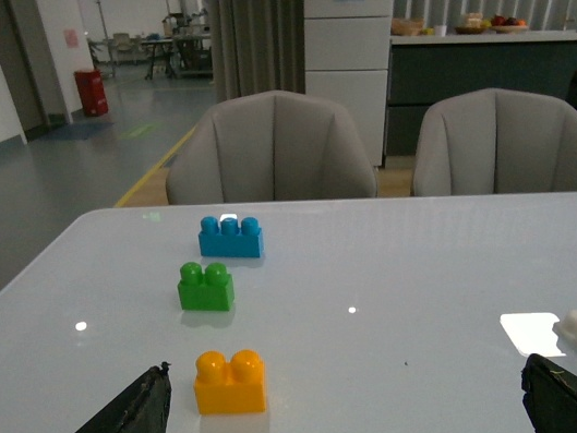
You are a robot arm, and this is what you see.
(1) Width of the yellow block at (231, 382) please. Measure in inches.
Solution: That'd be about 2.5 in.
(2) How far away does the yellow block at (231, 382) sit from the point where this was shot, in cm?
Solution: Roughly 39.6 cm from the viewpoint.
